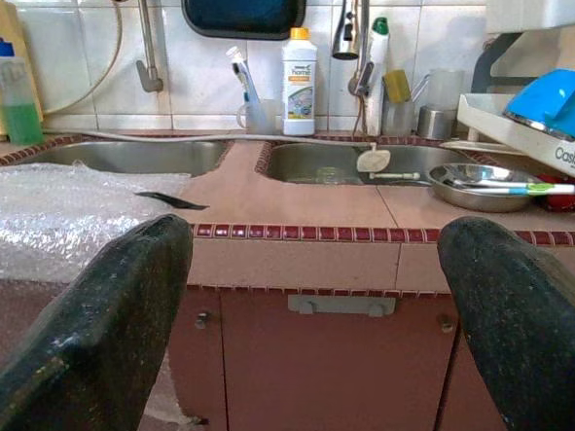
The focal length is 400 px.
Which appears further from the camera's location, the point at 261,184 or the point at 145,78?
the point at 145,78

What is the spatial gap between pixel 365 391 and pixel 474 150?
0.494 metres

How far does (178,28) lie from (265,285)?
2.295 ft

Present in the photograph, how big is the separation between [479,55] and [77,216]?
0.882 meters

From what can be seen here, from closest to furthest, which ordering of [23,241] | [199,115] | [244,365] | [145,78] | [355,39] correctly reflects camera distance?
[23,241] < [244,365] < [355,39] < [145,78] < [199,115]

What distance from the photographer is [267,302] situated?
540 mm

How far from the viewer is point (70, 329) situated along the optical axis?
56 mm

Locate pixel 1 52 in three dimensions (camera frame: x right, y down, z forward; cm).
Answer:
(-56.3, -32.1, 74.2)

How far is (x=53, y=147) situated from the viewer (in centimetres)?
83.9

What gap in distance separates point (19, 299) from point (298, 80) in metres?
0.648

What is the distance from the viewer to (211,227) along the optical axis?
17.34 inches

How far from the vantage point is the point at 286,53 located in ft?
2.691

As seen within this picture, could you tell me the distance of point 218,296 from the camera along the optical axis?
54.0 centimetres

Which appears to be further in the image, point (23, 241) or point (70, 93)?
point (70, 93)

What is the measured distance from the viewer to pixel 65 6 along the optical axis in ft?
2.830

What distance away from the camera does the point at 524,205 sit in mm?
487

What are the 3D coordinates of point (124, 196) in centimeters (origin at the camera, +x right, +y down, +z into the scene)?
(-20.6, -2.5, 48.3)

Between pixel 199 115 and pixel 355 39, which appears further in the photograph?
pixel 199 115

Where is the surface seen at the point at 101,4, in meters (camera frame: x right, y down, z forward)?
(-0.423, -0.480, 0.859)

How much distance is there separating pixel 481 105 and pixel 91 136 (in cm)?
88.4

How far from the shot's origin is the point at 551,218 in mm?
469

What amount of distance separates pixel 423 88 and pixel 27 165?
31.58 inches

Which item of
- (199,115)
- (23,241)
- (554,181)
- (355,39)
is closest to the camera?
(23,241)
